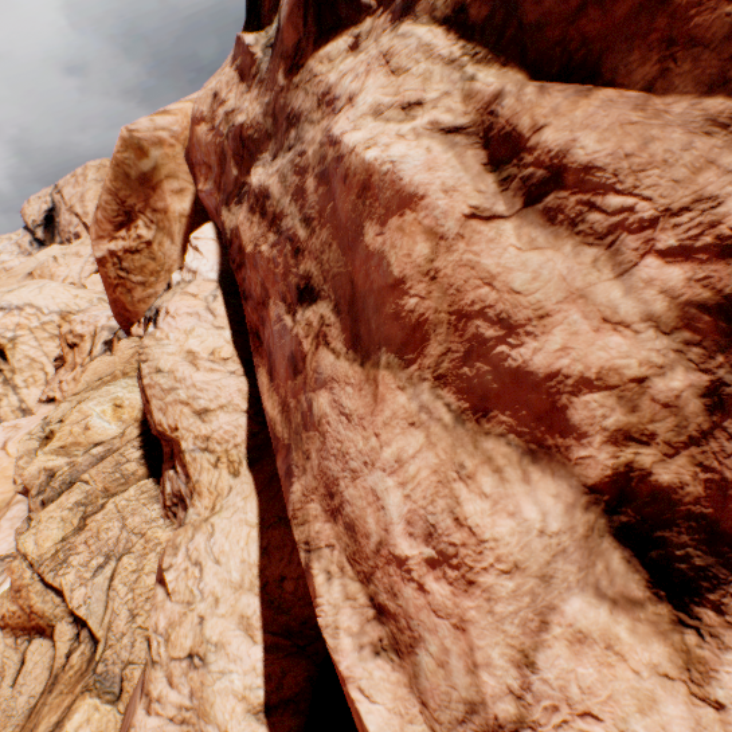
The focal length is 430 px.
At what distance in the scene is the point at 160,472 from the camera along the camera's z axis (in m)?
4.91

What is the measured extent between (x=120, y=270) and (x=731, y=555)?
7.68 meters

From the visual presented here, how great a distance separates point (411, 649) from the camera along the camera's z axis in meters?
1.77

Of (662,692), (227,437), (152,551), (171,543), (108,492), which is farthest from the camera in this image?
(108,492)

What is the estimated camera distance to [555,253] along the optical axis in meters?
1.58

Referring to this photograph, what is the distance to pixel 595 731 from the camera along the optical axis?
135cm

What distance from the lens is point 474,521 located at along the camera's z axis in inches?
65.4

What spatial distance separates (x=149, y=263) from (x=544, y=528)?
6.76 meters

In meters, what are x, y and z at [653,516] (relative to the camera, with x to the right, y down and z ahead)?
(0.91, 0.48, 1.44)

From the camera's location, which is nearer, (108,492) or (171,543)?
(171,543)

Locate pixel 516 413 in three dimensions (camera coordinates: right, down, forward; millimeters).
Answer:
(556, 173, 1650)

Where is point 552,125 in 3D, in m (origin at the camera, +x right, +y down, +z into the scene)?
(0.69, -0.90, 1.61)

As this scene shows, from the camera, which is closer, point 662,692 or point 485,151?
point 662,692

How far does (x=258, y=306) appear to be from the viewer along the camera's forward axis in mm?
3549

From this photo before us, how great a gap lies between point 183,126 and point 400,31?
4847 mm

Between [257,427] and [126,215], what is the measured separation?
477 cm

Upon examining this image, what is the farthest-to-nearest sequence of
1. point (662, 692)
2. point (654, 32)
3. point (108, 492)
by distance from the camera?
point (108, 492) → point (654, 32) → point (662, 692)

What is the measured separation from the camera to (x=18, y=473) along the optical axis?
5782 mm

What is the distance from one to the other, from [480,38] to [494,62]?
17cm

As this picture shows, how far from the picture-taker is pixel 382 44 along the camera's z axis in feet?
8.01

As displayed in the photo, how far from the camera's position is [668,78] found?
1.54 metres

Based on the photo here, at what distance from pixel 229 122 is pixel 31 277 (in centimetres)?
6361
